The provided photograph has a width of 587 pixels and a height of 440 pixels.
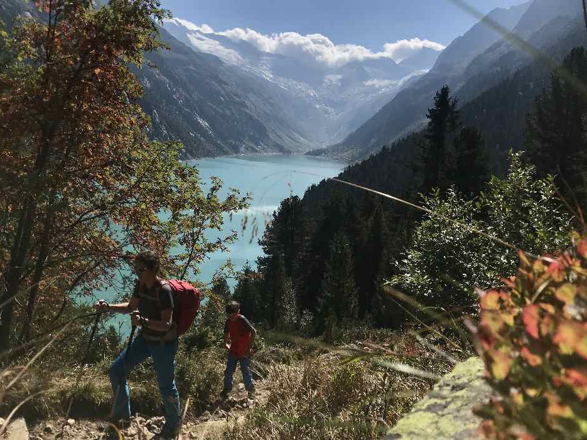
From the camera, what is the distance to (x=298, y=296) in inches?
2374

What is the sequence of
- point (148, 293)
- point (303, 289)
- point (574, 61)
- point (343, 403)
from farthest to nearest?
1. point (303, 289)
2. point (574, 61)
3. point (148, 293)
4. point (343, 403)

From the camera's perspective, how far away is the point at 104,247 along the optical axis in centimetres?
1018

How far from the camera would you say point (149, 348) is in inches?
171

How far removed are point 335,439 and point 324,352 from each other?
2.13 meters

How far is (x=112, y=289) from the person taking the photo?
54316 mm

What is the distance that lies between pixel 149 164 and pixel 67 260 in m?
3.39

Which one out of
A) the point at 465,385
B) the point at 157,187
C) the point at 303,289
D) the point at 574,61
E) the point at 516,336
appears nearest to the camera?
the point at 516,336

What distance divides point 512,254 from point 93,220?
10547 millimetres

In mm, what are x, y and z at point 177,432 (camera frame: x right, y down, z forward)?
(-493, 901, 1693)

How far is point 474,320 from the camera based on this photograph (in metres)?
2.92

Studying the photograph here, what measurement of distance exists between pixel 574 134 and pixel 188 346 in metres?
37.8

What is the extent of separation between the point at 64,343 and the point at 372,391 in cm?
1086

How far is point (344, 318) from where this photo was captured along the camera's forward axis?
109ft

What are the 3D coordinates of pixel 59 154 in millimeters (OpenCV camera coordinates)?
(-4959, -1386, 8490)

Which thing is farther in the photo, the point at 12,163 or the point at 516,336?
the point at 12,163

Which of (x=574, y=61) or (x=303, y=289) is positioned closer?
(x=574, y=61)

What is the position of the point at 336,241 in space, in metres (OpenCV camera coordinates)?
(5.36, 2.68, 49.74)

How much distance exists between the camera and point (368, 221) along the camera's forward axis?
5778cm

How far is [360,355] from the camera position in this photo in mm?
1504

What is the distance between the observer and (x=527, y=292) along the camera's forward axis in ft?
3.40

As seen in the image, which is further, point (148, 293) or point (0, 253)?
point (0, 253)

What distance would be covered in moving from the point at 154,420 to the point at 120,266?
5.38m
